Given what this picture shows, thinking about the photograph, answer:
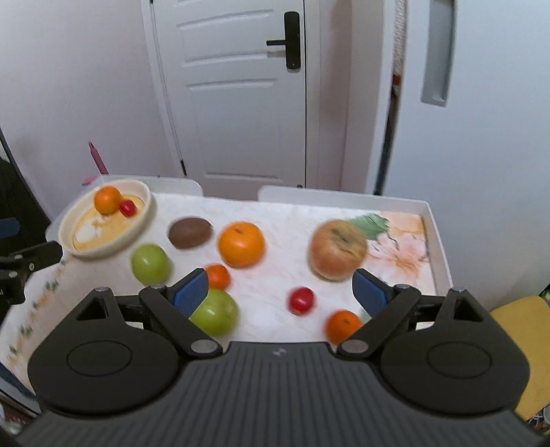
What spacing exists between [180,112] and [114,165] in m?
0.490

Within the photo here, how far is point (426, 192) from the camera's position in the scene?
0.431 metres

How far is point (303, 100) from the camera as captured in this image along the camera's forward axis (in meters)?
1.136

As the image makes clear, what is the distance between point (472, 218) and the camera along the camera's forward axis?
1.460 ft

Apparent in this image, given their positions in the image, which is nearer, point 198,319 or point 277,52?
point 198,319

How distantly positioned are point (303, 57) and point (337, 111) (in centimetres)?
30.6

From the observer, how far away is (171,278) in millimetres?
320

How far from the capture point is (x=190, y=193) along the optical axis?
448 mm

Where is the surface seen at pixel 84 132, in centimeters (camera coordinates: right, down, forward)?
(-80.5, -32.5, 80.3)

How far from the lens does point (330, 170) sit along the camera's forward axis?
136.1 centimetres

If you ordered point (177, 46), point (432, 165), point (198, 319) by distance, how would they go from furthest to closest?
1. point (177, 46)
2. point (432, 165)
3. point (198, 319)

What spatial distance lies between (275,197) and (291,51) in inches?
34.81

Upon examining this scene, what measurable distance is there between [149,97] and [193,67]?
296 mm

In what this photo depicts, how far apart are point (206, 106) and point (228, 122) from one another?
0.152 meters

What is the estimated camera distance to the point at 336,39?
35.81 inches

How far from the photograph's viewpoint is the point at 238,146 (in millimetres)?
1375

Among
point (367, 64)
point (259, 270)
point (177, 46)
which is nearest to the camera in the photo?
point (259, 270)

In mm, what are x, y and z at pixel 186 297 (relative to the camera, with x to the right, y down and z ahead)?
(-40, 38, 103)

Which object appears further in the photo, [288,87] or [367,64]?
[288,87]

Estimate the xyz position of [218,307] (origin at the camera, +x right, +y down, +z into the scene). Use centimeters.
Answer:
(-6.0, 9.8, 24.3)

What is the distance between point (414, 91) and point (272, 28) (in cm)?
90.5

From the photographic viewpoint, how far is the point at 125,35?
85.9 centimetres

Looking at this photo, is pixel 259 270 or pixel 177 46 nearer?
pixel 259 270
